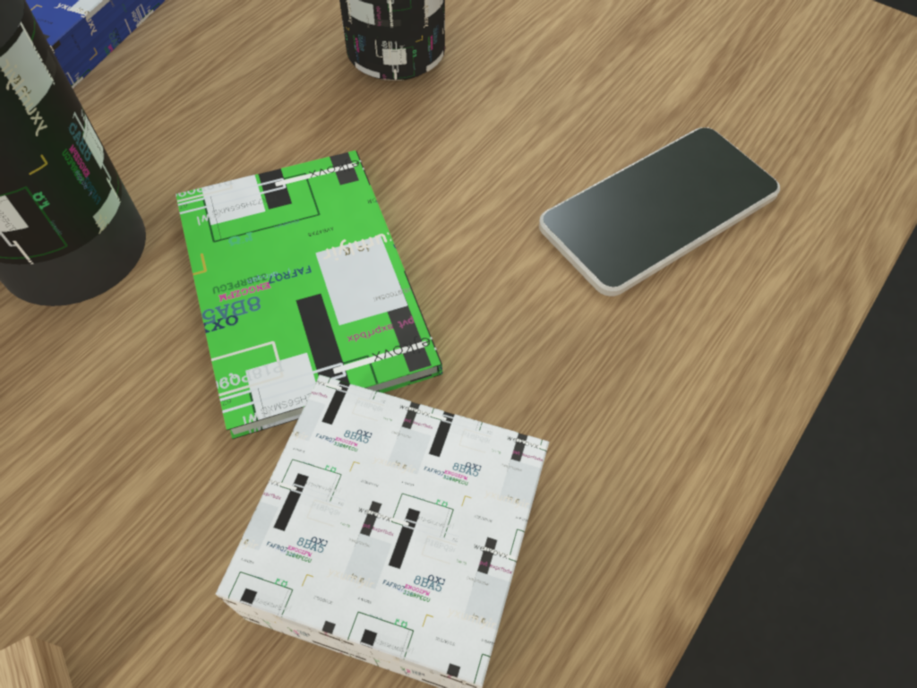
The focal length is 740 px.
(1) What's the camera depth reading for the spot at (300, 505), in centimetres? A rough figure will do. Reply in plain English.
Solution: The estimated depth of the spot at (300, 505) from the camera is 32 cm.
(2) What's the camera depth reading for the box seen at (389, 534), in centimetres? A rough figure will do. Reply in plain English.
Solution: The estimated depth of the box seen at (389, 534) from the camera is 31 cm.
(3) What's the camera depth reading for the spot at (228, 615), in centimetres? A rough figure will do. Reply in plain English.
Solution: The estimated depth of the spot at (228, 615) from the camera is 34 cm.
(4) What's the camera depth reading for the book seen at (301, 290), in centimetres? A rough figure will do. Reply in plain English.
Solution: The estimated depth of the book seen at (301, 290) from the camera is 43 cm.
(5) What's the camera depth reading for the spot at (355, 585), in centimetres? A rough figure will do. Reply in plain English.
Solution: The estimated depth of the spot at (355, 585) from the camera is 30 cm.
